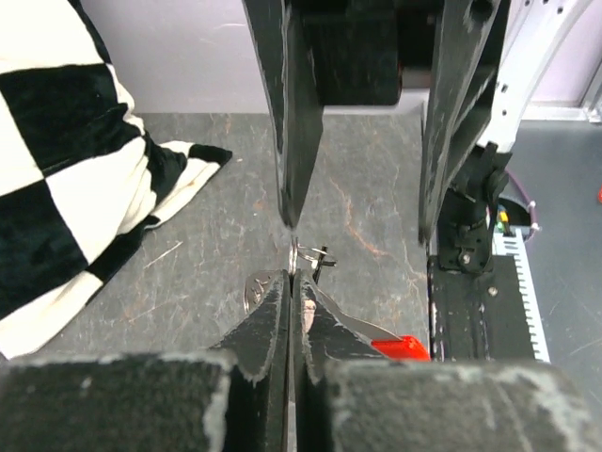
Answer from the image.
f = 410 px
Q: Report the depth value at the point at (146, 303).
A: Somewhere near 56.5 cm.
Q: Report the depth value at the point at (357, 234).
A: Somewhere near 61.2 cm.
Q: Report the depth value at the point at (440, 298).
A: Somewhere near 52.8 cm.
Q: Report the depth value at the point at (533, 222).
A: Somewhere near 58.7 cm.
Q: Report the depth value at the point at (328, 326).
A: Somewhere near 9.4 cm.
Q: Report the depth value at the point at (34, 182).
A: Somewhere near 52.0 cm.
